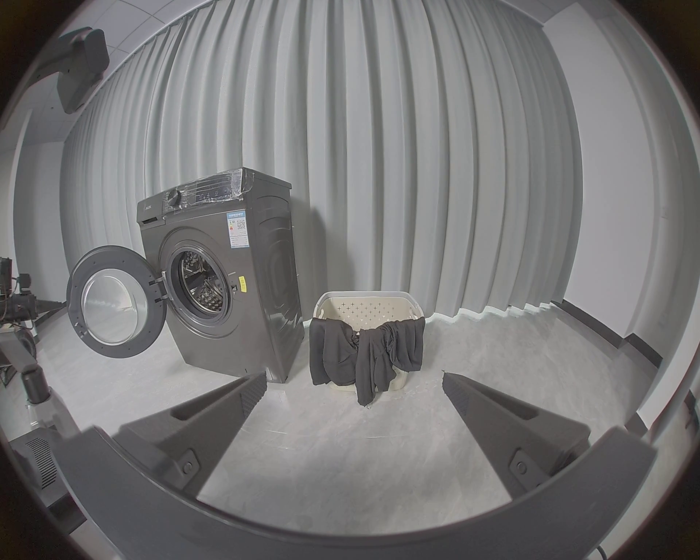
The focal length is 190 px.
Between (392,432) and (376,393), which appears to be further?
(376,393)

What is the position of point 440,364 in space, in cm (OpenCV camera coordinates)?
(43.7, 41.3, 82.3)

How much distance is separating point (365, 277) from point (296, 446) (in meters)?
0.883

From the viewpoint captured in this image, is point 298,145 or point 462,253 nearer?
point 298,145

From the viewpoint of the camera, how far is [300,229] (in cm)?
102.1

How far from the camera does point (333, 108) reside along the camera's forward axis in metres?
0.798

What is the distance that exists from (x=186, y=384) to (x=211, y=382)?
137 millimetres

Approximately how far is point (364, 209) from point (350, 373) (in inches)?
31.61

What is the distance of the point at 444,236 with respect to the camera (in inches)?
41.53

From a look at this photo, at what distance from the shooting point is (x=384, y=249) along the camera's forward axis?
43.55 inches

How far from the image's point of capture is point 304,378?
0.783 meters

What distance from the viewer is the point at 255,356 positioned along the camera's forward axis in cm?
67.4

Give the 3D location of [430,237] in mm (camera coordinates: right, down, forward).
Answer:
(457, -245, 1027)

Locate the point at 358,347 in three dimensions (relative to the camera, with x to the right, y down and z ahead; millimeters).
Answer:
(25, 215, 581)

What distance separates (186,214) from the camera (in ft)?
1.608

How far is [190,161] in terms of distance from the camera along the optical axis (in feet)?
2.915

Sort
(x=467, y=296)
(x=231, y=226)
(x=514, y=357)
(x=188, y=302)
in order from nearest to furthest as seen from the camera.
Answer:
(x=231, y=226) < (x=188, y=302) < (x=514, y=357) < (x=467, y=296)

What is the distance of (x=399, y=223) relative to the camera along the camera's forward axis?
0.998m

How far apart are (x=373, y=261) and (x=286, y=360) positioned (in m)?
0.683

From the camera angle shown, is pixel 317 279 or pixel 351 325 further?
pixel 317 279

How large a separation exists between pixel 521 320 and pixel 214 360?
192.7cm

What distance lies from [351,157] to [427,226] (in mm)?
576

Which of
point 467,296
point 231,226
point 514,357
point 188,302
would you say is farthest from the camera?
point 467,296
